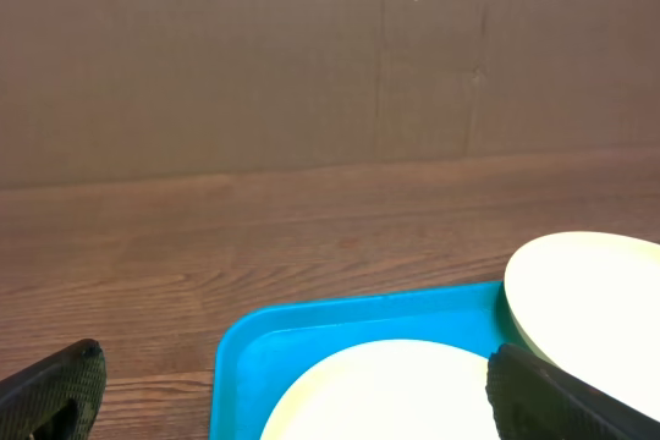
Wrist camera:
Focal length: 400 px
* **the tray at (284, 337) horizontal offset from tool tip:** 0.01 meters left
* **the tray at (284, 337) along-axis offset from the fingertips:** 0.17 meters
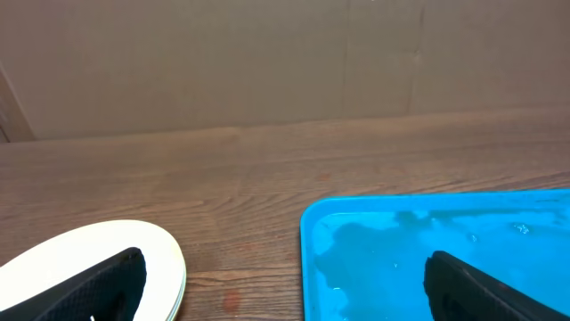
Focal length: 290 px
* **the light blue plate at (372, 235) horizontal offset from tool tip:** 0.10 meters right
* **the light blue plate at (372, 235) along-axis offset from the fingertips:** 0.18 meters
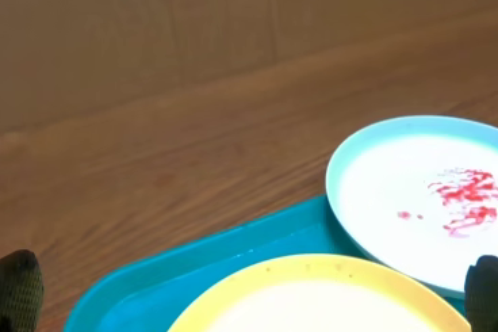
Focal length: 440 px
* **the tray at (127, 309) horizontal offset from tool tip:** 0.09 meters left
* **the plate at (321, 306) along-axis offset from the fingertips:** 0.13 meters
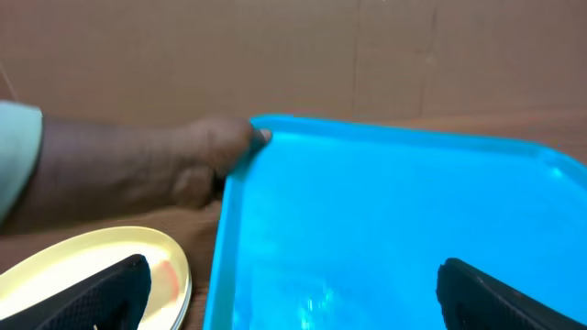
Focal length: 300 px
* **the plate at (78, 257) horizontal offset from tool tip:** 0.22 meters left
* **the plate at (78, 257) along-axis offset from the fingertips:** 0.16 meters
